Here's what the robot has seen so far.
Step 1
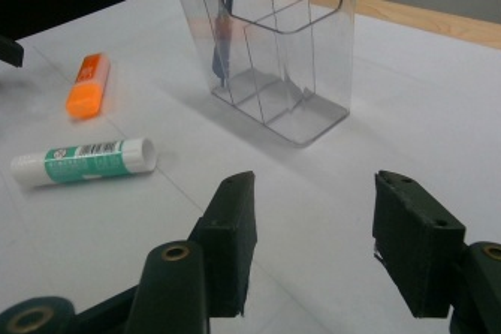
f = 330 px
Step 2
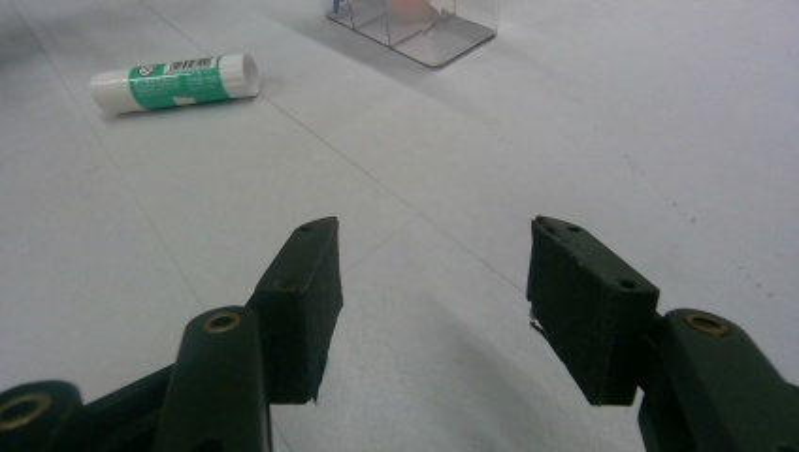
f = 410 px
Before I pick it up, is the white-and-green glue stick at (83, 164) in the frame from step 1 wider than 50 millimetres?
no

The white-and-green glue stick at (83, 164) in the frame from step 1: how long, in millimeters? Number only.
99

